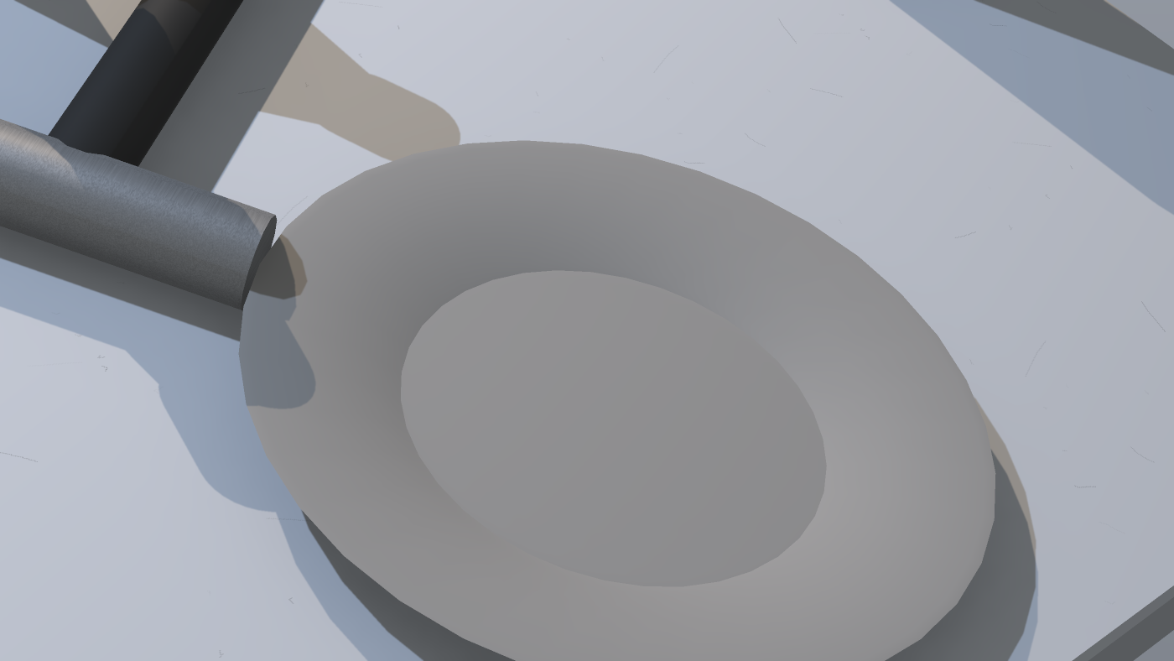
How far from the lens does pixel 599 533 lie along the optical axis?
0.655m

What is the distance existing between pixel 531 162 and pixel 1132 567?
205 mm

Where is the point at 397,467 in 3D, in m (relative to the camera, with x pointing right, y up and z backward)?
(-0.048, -0.035, -0.649)

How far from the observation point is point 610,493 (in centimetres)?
66.7

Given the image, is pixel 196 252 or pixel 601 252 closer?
pixel 196 252

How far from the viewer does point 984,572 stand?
0.685 m

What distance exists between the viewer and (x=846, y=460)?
0.695m

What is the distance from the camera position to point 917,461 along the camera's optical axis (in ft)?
2.275

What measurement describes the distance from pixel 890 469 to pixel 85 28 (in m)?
0.272

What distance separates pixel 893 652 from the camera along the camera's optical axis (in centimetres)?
63.5

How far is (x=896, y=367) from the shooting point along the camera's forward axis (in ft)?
2.359

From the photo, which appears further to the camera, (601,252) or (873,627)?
(601,252)

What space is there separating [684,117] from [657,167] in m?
0.051

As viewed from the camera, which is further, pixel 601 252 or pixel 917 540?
pixel 601 252

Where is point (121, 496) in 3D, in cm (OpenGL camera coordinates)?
(-11.4, -4.1, -63.0)

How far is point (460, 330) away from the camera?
69.8 cm

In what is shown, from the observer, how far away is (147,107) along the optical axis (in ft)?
2.318

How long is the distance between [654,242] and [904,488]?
108mm

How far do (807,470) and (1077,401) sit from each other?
4.02 inches

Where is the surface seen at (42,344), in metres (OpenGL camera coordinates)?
(-0.140, -0.004, -0.661)
